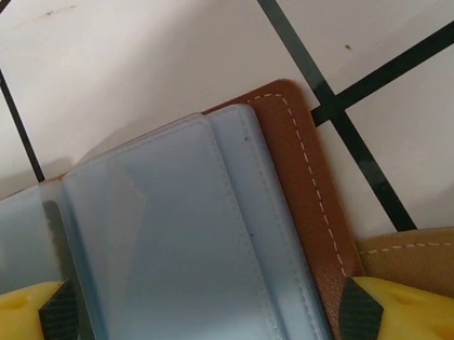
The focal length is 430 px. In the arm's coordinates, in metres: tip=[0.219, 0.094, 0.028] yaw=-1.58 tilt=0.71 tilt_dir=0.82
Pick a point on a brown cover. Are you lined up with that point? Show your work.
Brown cover: at (280, 107)
Where the gripper would land if lowered straight down: (232, 287)
Offset right in the image ≈ 0.011 m
Offset up in the image ≈ 0.042 m
Image right, in the arm's axes = (cos(yaw), sin(yaw)) = (cos(-1.58), sin(-1.58)) = (-0.009, -1.000)
Image up, in the arm's axes = (-sin(yaw), cos(yaw)) = (1.000, -0.009)
Move = offset right × image right + offset up × image up = 0.011 × (-0.009, -1.000) + 0.042 × (1.000, -0.009) = (0.042, -0.011) m
Goal = tip + move = (0.219, 0.094) + (0.042, -0.011) = (0.261, 0.083) m
Length of the move = √(0.042² + (-0.011)²) = 0.043 m
Lined up (within 0.02 m)? 0.043 ≥ 0.02, so no
